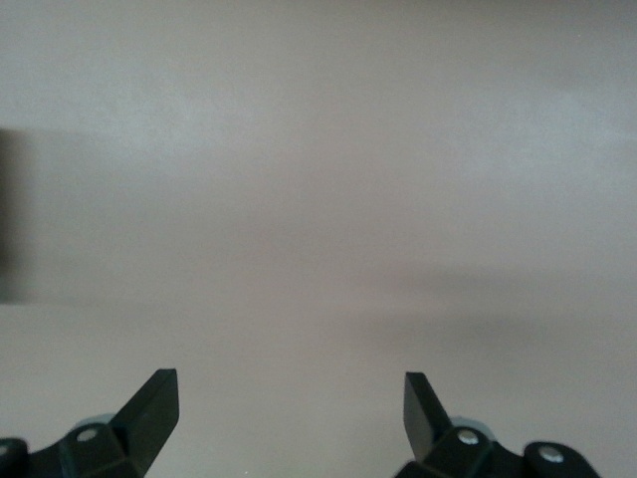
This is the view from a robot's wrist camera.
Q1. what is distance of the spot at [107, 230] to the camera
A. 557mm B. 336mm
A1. A

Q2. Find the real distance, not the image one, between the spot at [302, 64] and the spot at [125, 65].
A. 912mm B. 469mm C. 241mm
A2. C

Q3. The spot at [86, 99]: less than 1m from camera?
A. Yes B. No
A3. A

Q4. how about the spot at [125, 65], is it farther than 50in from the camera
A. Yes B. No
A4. B

